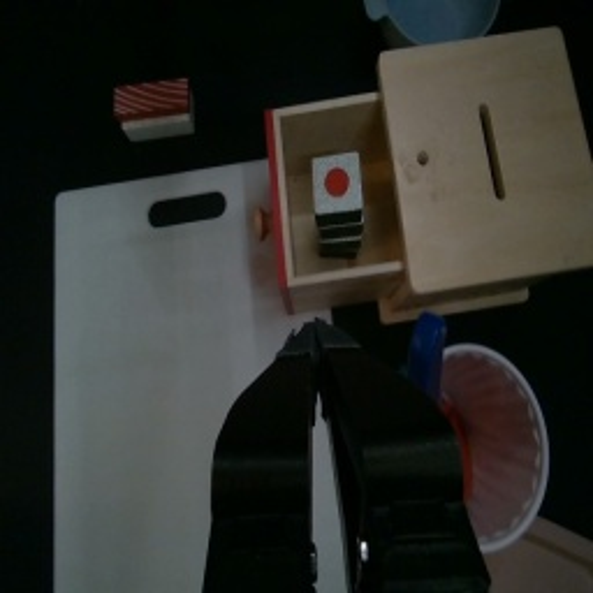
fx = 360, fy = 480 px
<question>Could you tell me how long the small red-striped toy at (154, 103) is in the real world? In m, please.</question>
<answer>Around 0.072 m, longest side.</answer>
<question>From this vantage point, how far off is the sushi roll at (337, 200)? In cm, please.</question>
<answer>27.0 cm.</answer>
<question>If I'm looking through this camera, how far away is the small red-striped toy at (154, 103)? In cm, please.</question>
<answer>Estimated at 34.5 cm.</answer>
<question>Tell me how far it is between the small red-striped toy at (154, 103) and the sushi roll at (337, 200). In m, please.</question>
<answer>Roughly 0.202 m.</answer>
